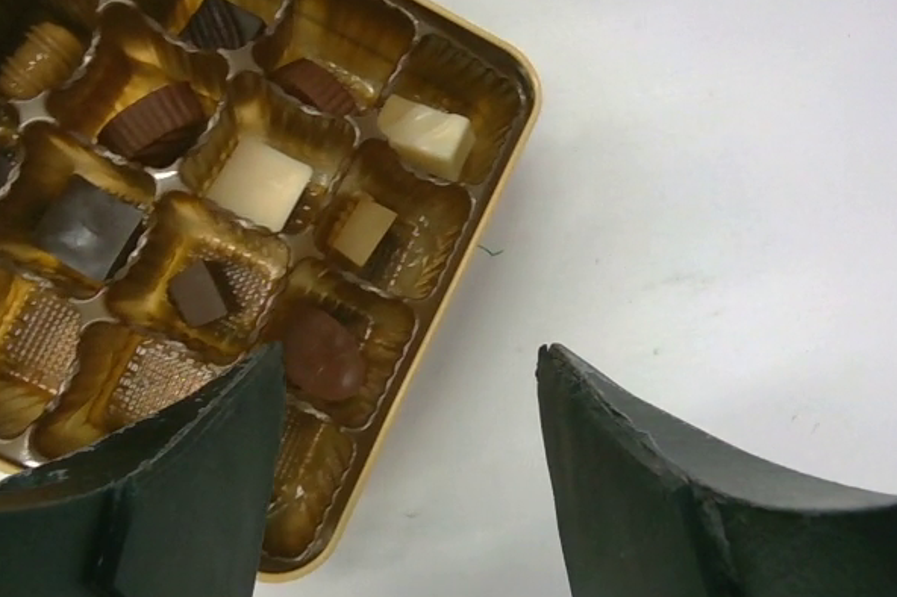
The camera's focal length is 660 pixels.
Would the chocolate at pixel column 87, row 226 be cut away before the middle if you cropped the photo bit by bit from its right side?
No.
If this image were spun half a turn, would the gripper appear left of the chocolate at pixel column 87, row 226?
Yes.
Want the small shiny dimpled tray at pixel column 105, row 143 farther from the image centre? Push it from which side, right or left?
Right.
